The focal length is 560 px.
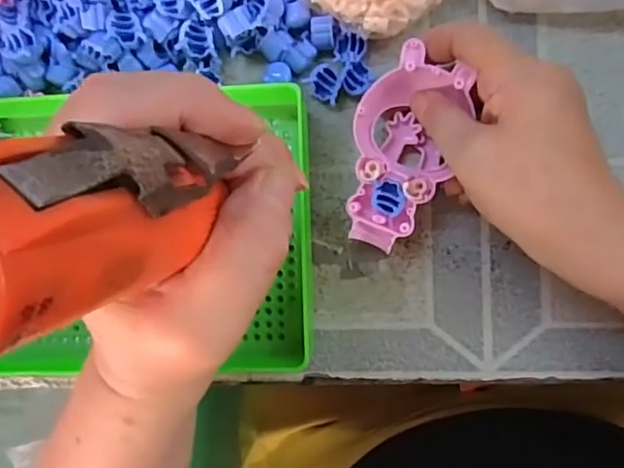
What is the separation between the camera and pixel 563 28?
12.06 inches

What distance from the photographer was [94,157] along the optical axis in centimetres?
10.6

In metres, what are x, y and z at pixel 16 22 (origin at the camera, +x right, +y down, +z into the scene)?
(-0.165, -0.118, 0.329)

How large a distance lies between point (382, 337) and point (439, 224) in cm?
7.2

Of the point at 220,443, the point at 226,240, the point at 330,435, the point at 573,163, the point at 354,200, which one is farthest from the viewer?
the point at 220,443

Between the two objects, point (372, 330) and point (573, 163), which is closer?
point (573, 163)

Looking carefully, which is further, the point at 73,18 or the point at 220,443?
the point at 220,443

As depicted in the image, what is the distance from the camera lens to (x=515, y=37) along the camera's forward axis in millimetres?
310

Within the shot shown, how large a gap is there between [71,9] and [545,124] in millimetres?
263

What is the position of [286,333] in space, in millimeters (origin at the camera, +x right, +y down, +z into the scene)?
(-14, 56, 315)

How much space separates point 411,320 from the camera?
31.5 centimetres

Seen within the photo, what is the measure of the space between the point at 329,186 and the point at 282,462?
25.8 centimetres

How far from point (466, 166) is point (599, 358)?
0.138m

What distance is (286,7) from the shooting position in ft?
1.028

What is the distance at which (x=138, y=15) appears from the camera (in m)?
0.321

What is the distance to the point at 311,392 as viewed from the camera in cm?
50.1

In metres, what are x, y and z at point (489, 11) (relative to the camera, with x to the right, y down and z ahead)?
(0.100, -0.125, 0.313)

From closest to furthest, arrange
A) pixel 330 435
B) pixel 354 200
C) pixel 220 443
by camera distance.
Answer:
1. pixel 354 200
2. pixel 330 435
3. pixel 220 443

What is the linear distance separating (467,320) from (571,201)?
0.100m

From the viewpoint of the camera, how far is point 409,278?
0.316 metres

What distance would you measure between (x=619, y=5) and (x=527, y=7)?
0.045m

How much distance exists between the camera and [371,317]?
1.047ft

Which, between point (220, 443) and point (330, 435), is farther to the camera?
point (220, 443)
